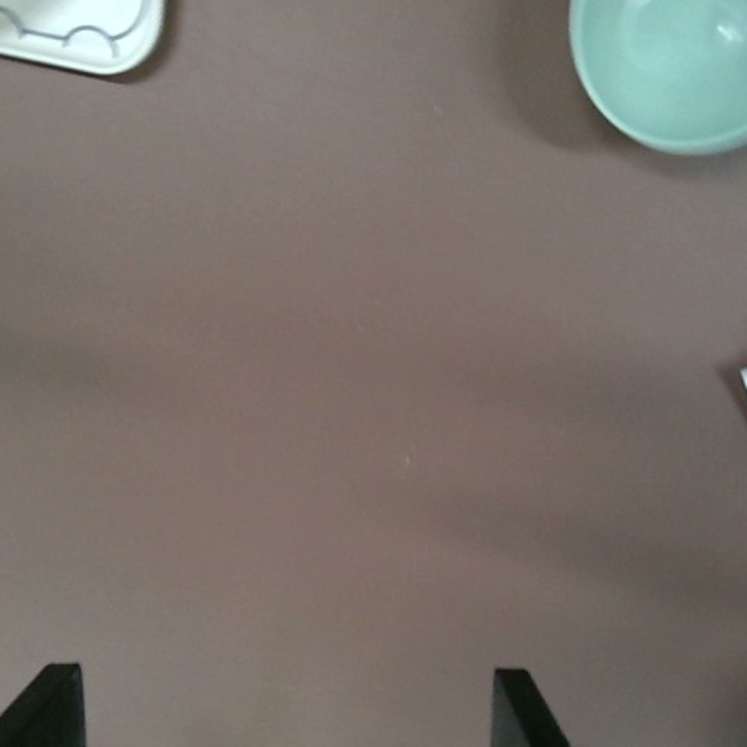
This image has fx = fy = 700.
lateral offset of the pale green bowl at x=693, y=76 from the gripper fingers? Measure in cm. right 19.6
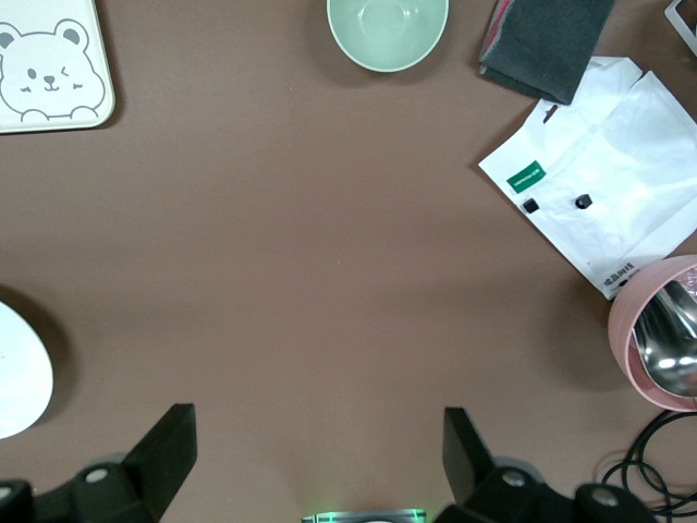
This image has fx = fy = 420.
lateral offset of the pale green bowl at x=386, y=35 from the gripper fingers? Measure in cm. right 5.2
